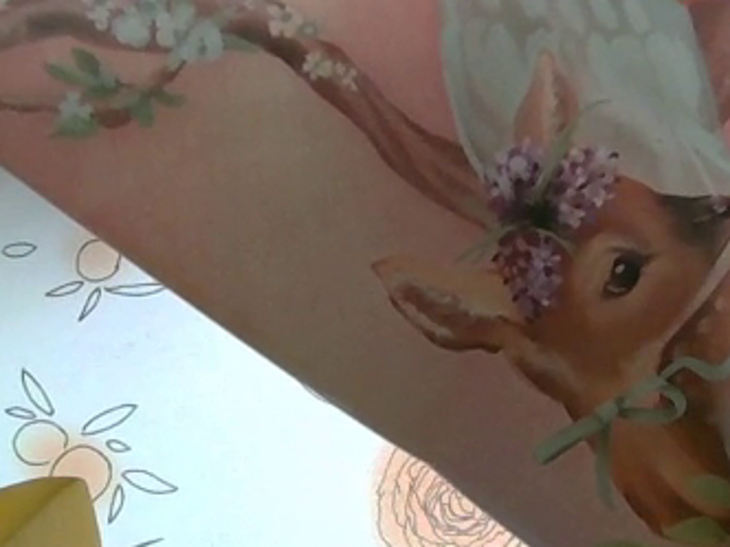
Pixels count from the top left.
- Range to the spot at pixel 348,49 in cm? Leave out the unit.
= 9.5
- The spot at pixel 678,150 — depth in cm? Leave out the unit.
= 9.4
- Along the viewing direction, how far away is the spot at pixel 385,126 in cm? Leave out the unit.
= 9.6
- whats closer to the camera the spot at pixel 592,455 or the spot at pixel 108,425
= spot at pixel 592,455
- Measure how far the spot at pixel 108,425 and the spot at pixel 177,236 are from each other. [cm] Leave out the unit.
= 8.5
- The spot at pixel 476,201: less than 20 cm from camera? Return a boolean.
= True
